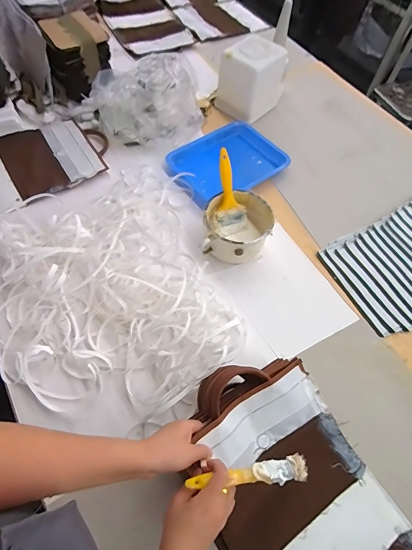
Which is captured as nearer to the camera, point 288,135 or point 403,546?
point 403,546

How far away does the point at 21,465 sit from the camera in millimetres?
331

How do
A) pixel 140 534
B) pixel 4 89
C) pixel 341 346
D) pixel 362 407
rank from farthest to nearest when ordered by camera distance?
pixel 4 89 → pixel 341 346 → pixel 362 407 → pixel 140 534

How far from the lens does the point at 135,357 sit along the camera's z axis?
601mm

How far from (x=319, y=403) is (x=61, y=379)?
1.503ft

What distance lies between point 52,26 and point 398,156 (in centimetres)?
104.4

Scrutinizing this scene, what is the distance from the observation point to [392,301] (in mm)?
731

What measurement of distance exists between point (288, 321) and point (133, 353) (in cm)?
32.5

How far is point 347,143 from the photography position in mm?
1029

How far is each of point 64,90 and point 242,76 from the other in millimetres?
513

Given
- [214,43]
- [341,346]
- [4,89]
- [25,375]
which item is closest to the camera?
[25,375]

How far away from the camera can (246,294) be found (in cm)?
71.9

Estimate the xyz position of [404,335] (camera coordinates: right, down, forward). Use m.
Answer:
(0.417, 0.129, 0.691)

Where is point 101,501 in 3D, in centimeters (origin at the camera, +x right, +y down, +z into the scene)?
(-16.2, 35.1, 49.6)

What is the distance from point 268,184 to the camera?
0.88 meters

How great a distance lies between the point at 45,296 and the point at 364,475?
0.64m

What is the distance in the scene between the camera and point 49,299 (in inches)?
24.59

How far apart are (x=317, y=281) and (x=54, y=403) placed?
0.58 meters

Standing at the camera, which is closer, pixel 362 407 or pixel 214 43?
pixel 362 407

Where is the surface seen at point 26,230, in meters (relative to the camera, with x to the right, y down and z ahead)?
(-0.401, -0.097, 0.745)

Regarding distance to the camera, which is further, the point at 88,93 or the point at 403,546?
the point at 88,93

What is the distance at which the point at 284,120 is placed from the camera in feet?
3.47

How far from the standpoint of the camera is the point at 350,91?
46.18 inches
